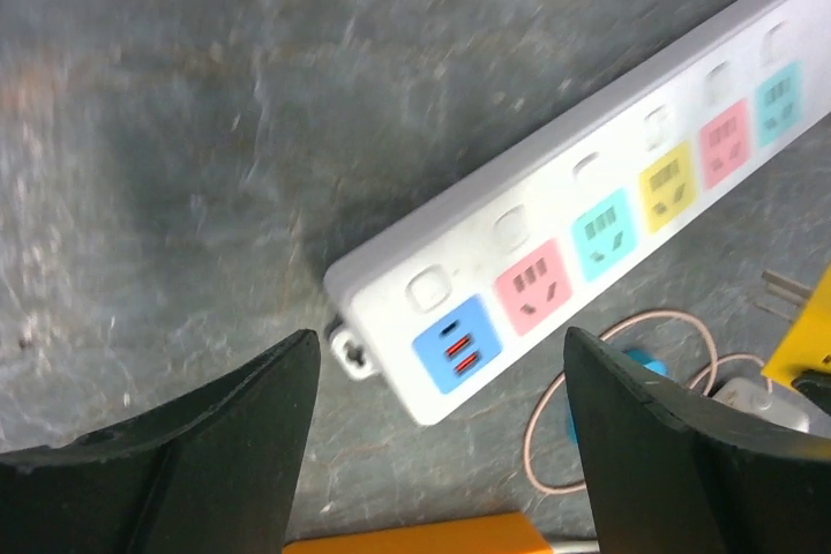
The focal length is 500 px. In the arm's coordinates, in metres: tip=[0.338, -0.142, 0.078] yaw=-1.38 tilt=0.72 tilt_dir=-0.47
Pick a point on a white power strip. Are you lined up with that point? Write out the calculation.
White power strip: at (454, 291)
Spot straight below the gripper: (389, 299)
Error right in the picture ≈ 0.027 m
Error up in the picture ≈ -0.002 m
Picture right, in the arm's axes = (cos(yaw), sin(yaw)) = (cos(-1.38), sin(-1.38)) = (0.190, -0.982)
Picture up, in the arm's axes = (-sin(yaw), cos(yaw)) = (0.982, 0.190)
Move = error right × picture right + error up × picture up = 0.027 × (0.190, -0.982) + (-0.002) × (0.982, 0.190) = (0.003, -0.027) m
Target = tip + move = (0.338, -0.142) + (0.003, -0.027) = (0.341, -0.169) m
Distance to move = √(0.003² + (-0.027)²) = 0.027 m
Lined up (within 0.02 m)? 0.027 ≥ 0.02, so no
